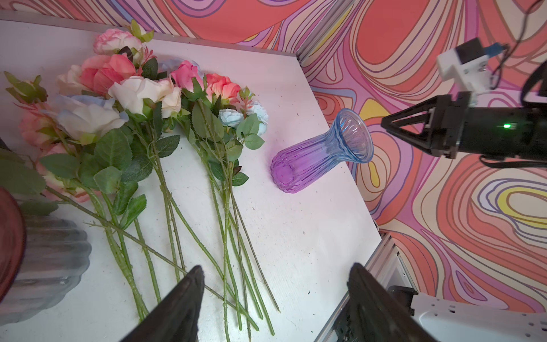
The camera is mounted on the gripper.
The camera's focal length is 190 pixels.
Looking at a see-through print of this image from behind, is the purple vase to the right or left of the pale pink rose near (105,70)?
left
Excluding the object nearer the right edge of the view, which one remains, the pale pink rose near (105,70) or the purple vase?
the pale pink rose
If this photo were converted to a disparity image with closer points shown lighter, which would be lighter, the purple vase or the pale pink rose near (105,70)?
the pale pink rose
